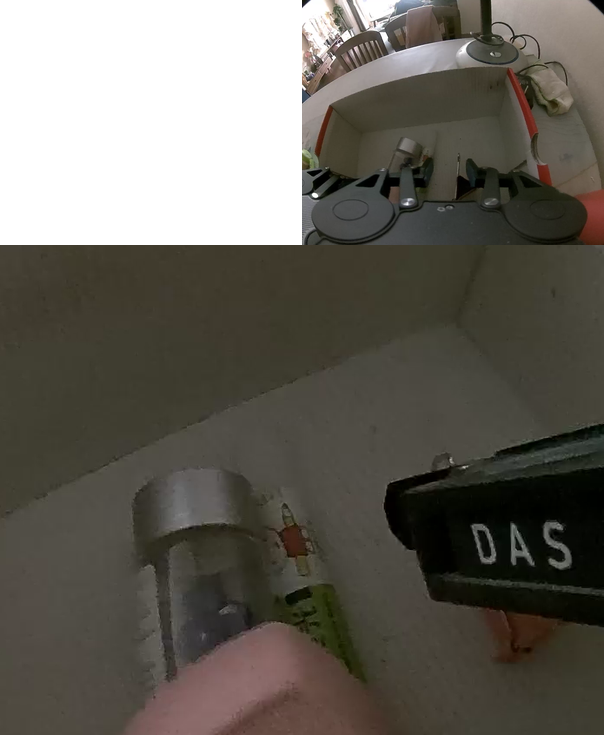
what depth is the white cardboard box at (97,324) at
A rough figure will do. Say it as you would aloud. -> One hundred seventy-three millimetres.
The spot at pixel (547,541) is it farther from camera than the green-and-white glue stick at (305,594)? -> No.
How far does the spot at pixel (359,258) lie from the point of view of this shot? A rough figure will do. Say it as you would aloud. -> Two hundred eight millimetres.
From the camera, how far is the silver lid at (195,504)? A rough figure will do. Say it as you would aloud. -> One hundred eighty-one millimetres.
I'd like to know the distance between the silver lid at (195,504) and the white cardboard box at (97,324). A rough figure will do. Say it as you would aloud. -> Fifty-nine millimetres.
